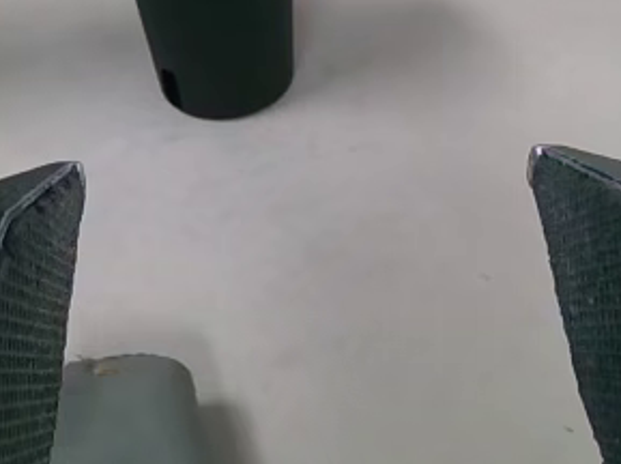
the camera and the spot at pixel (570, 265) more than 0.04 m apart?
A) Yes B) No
A
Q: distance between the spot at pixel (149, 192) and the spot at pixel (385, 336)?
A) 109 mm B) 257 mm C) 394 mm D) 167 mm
A
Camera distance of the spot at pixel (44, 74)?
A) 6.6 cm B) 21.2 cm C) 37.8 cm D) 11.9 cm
C
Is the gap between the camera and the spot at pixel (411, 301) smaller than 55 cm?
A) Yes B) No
A
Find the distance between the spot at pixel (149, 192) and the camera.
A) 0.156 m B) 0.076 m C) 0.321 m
C
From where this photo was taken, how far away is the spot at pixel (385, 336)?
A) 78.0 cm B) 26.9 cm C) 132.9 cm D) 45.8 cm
B
